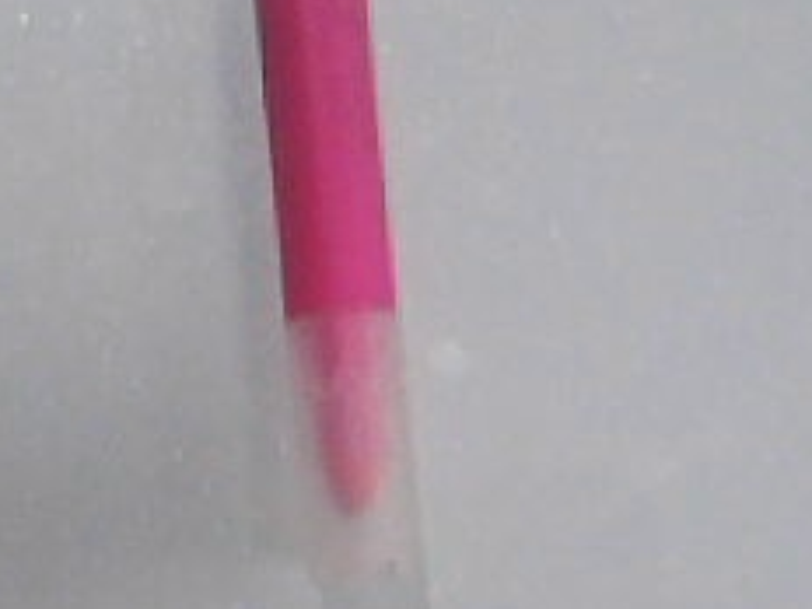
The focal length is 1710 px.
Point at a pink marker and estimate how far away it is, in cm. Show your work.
Position in the image: (341, 285)
Endpoints: (266, 114), (374, 104)
Size in pixels = √((374 - 266)² + (114 - 104)²) = 108 px
True size ≈ 1.5 cm
Depth = focal length · true size / size in pixels = 1710 · 1.5 / 108 = 23.8 cm
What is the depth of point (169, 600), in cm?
24.1
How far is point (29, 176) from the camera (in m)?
0.24
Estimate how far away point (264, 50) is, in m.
0.24
